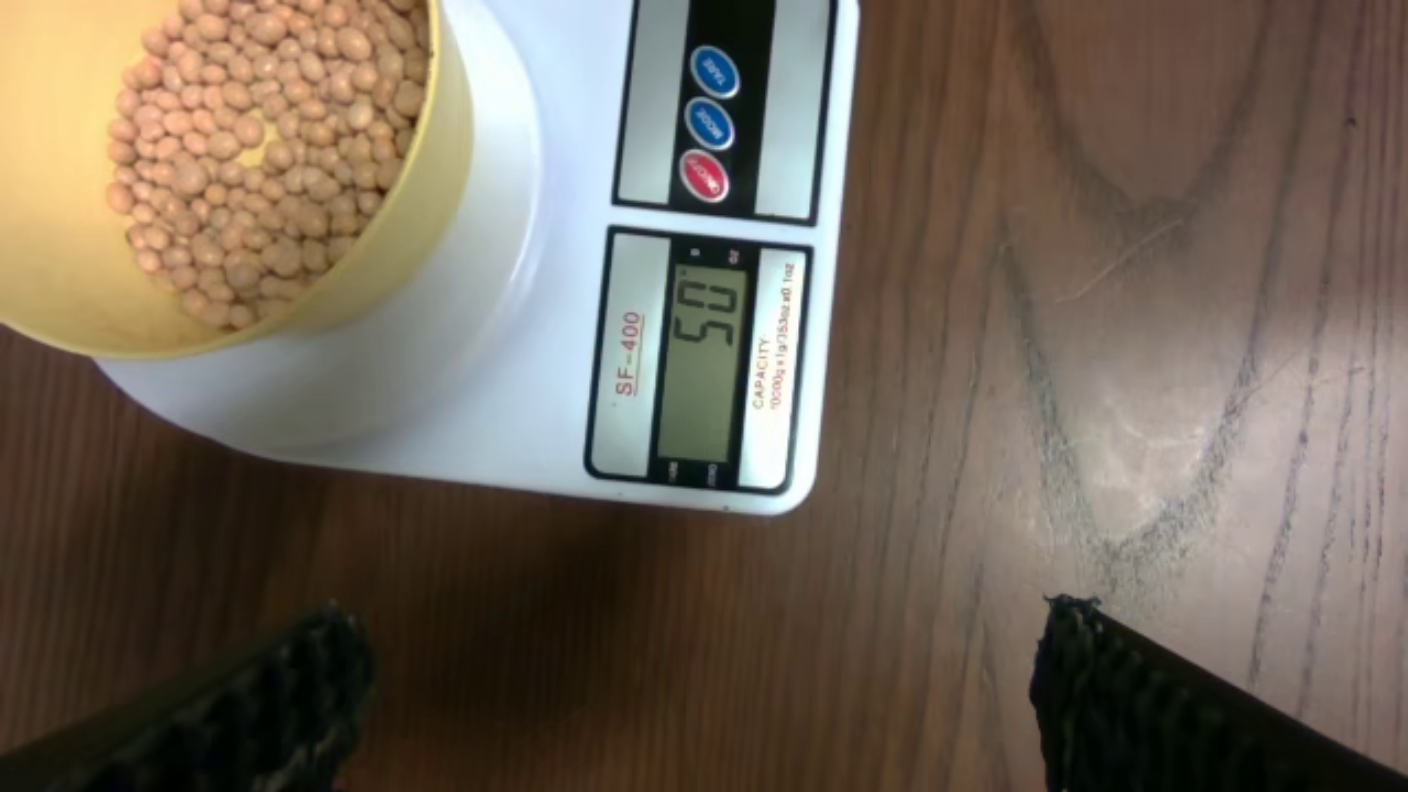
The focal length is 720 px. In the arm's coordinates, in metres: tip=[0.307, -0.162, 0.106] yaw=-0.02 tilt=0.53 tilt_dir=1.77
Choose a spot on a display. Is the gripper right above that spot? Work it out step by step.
Display: pixel (711, 289)
Spot straight below the gripper: (753, 538)
Gap right in the image: about -0.011 m
Gap up in the image: about 0.070 m
Image right, in the arm's axes = (cos(yaw), sin(yaw)) = (cos(-0.02), sin(-0.02)) = (1.000, -0.020)
Image up, in the arm's axes = (-sin(yaw), cos(yaw)) = (0.020, 1.000)
Move = gap right * image right + gap up * image up = -0.011 * (1.000, -0.020) + 0.070 * (0.020, 1.000) = (-0.010, 0.070) m
Goal = tip + move = (0.307, -0.162) + (-0.010, 0.070) = (0.297, -0.092) m
Length of the move = sqrt((-0.010)^2 + 0.070^2) = 0.071 m
Lined up (within 0.02 m)? 0.071 >= 0.02, so no
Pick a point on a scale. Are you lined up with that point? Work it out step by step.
Scale: pixel (588, 364)
Spot straight below the gripper: (753, 538)
Gap right in the image: about -0.044 m
Gap up in the image: about 0.048 m
Image right, in the arm's axes = (cos(yaw), sin(yaw)) = (cos(-0.02), sin(-0.02)) = (1.000, -0.020)
Image up, in the arm's axes = (-sin(yaw), cos(yaw)) = (0.020, 1.000)
Move = gap right * image right + gap up * image up = -0.044 * (1.000, -0.020) + 0.048 * (0.020, 1.000) = (-0.043, 0.049) m
Goal = tip + move = (0.307, -0.162) + (-0.043, 0.049) = (0.264, -0.113) m
Length of the move = sqrt((-0.043)^2 + 0.049^2) = 0.065 m
Lined up (within 0.02 m)? 0.065 >= 0.02, so no
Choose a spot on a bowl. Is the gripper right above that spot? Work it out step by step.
Bowl: pixel (80, 300)
Spot straight below the gripper: (753, 538)
Gap right in the image: about -0.143 m
Gap up in the image: about 0.057 m
Image right, in the arm's axes = (cos(yaw), sin(yaw)) = (cos(-0.02), sin(-0.02)) = (1.000, -0.020)
Image up, in the arm's axes = (-sin(yaw), cos(yaw)) = (0.020, 1.000)
Move = gap right * image right + gap up * image up = -0.143 * (1.000, -0.020) + 0.057 * (0.020, 1.000) = (-0.142, 0.060) m
Goal = tip + move = (0.307, -0.162) + (-0.142, 0.060) = (0.165, -0.102) m
Length of the move = sqrt((-0.142)^2 + 0.060^2) = 0.154 m
Lined up (within 0.02 m)? 0.154 >= 0.02, so no
